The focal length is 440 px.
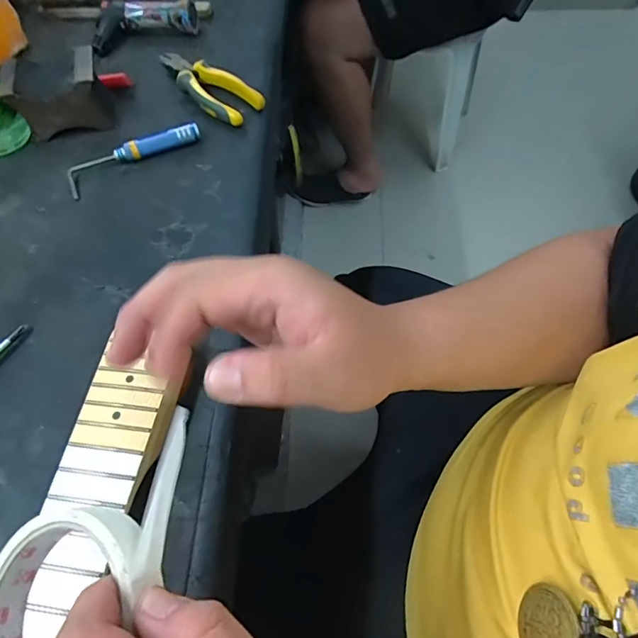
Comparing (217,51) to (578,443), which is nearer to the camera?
(578,443)

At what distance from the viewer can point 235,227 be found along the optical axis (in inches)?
16.58

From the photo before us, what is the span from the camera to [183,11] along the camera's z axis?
21.33 inches

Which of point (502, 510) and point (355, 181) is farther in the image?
point (355, 181)

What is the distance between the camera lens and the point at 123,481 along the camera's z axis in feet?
0.93

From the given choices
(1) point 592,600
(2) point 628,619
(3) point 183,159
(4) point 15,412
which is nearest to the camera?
(2) point 628,619

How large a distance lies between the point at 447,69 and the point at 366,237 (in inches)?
20.77

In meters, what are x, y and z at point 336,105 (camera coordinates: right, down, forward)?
(0.045, -0.547, 1.130)

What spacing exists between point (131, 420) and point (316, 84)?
40.24 inches

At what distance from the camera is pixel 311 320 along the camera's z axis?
0.679ft

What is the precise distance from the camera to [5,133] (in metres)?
0.47

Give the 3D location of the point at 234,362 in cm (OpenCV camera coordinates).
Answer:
(-3.7, 1.9, 19.3)

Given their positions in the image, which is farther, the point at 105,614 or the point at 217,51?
the point at 217,51

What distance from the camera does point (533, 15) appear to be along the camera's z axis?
5.312 feet

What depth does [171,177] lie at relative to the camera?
1.501 ft

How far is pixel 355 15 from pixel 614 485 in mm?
1058

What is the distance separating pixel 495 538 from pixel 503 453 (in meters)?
0.06

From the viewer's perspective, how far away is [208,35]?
57.5 centimetres

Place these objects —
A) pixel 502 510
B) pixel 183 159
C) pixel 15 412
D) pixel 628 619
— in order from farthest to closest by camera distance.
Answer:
pixel 183 159 → pixel 15 412 → pixel 502 510 → pixel 628 619

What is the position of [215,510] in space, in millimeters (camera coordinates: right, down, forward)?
(-71, 133, 305)

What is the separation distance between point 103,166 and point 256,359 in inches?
14.82

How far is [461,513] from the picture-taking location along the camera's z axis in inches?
13.08

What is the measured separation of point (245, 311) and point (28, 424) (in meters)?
0.24
